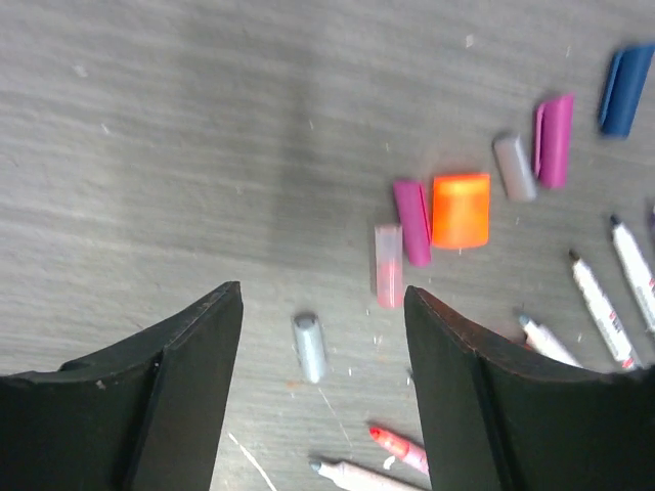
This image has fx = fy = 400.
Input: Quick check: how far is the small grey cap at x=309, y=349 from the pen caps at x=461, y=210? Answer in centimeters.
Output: 9.9
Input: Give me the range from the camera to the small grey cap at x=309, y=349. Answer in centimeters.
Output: 20.1
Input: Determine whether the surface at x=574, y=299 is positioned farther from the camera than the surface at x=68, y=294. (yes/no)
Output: yes
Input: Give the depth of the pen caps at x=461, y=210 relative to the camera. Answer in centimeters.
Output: 18.1
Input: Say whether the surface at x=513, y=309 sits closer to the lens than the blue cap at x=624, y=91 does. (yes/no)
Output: no
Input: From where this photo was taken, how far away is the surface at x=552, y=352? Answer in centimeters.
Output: 21.8
